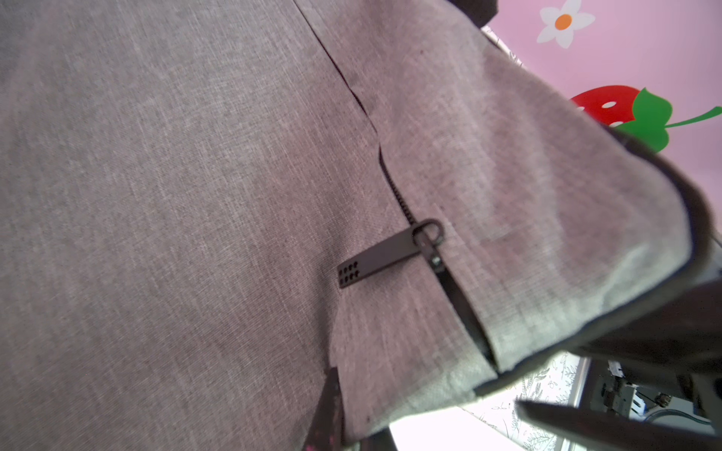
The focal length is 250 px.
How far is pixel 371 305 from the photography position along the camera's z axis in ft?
0.29

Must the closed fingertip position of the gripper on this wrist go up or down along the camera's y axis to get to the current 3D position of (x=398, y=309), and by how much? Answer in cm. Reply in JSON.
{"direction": "up", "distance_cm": 2.7}

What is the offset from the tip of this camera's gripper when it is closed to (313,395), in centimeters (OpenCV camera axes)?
(-1.9, 2.0, 1.9)

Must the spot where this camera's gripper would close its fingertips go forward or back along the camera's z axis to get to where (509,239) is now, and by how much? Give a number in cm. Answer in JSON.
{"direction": "back", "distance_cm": 3.0}

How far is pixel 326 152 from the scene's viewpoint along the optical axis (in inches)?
4.32

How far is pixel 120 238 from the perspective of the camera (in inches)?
3.99

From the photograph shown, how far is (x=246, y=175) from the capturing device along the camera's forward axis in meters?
0.11

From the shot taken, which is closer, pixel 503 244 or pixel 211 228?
pixel 503 244

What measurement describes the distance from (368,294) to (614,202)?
7.0 cm

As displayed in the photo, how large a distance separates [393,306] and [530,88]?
76 mm

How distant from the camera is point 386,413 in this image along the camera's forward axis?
6.8 centimetres

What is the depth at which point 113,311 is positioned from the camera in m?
0.10

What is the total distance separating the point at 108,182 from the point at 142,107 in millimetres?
34

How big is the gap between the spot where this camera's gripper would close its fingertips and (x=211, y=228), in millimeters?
79

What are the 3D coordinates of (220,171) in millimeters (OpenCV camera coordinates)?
(-58, -23, 109)

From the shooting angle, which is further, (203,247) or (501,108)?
(203,247)

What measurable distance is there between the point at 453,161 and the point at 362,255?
39 mm

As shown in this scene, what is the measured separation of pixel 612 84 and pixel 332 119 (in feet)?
1.51

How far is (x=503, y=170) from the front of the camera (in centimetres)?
7.2

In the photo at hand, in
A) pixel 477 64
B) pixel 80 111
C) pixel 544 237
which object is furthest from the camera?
pixel 80 111

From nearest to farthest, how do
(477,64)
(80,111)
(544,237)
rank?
1. (544,237)
2. (477,64)
3. (80,111)

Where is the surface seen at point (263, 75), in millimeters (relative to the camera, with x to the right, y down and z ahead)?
(-43, -67, 118)

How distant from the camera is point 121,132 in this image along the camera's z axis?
10.9 centimetres

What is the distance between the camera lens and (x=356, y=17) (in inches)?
4.58

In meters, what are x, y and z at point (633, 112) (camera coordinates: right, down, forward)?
(0.398, -0.157, 0.360)

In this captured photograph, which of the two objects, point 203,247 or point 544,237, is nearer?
point 544,237

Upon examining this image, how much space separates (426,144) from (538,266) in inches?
1.76
